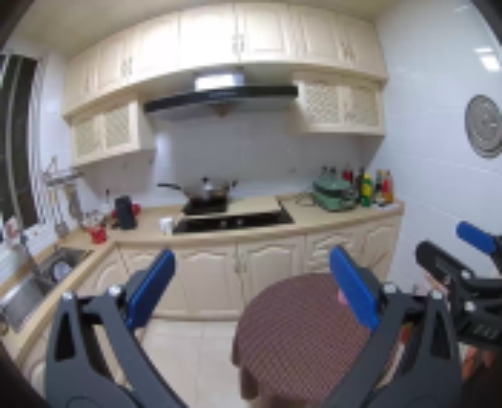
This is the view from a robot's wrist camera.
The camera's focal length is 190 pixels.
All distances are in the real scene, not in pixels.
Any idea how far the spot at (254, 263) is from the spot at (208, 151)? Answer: 91.0 centimetres
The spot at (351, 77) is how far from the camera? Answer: 108.5 centimetres
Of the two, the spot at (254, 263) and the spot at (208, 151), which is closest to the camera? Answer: The spot at (254, 263)
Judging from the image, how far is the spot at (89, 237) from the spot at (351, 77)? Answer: 224.3 centimetres
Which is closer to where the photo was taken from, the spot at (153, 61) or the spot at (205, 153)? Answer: The spot at (153, 61)
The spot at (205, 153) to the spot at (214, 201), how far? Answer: 46.6 centimetres
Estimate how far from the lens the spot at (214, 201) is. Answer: 121.8 centimetres
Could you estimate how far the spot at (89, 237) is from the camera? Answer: 101.2 centimetres
